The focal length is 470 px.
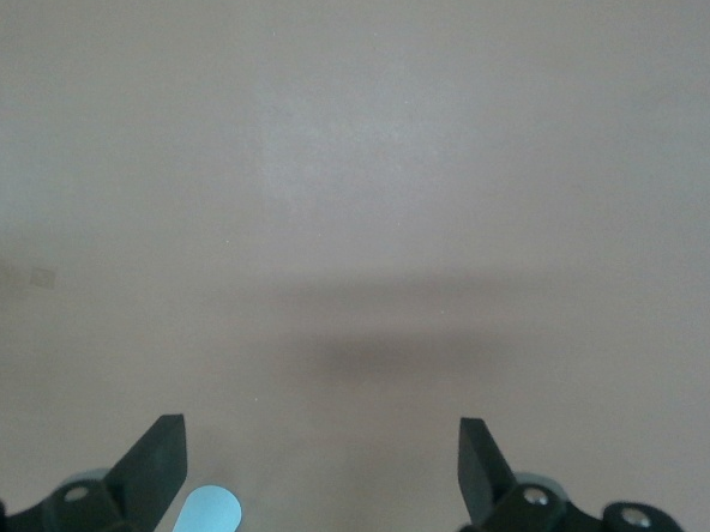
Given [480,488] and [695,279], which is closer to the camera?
[480,488]

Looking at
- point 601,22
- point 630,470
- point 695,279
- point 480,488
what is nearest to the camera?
point 480,488

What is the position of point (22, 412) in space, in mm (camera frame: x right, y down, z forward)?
(-430, 190, 599)

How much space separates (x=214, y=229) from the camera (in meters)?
0.556

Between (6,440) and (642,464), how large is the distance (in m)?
0.815

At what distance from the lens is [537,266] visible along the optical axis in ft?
1.797

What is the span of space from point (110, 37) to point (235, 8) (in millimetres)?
149

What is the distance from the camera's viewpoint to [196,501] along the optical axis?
57.8 centimetres

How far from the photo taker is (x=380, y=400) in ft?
1.899

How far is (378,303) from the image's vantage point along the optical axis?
561 mm

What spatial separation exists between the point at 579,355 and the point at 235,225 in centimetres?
44.4

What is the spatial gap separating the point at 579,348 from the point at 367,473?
0.308 metres

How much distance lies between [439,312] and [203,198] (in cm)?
31.3

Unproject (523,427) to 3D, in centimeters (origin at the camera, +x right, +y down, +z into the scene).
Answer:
(21.0, 20.1, 57.7)

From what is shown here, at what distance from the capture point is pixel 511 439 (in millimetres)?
579

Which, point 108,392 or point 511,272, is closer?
point 511,272

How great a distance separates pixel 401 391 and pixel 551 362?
0.186 metres

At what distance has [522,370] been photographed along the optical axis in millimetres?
567

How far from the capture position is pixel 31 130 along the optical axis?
54.6cm

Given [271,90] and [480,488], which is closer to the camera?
[480,488]

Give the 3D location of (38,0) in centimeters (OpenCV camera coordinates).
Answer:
(-36.2, -30.4, 52.5)

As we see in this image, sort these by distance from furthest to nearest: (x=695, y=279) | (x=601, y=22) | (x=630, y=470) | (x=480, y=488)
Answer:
(x=630, y=470) > (x=695, y=279) > (x=601, y=22) > (x=480, y=488)

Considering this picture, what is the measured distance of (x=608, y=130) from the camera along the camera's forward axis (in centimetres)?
52.2
